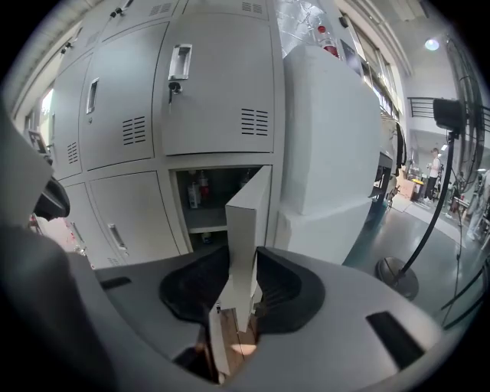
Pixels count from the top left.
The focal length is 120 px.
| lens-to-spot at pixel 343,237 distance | 395 millimetres |
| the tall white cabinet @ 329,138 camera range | 249 millimetres |
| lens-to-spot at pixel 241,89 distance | 212 millimetres |
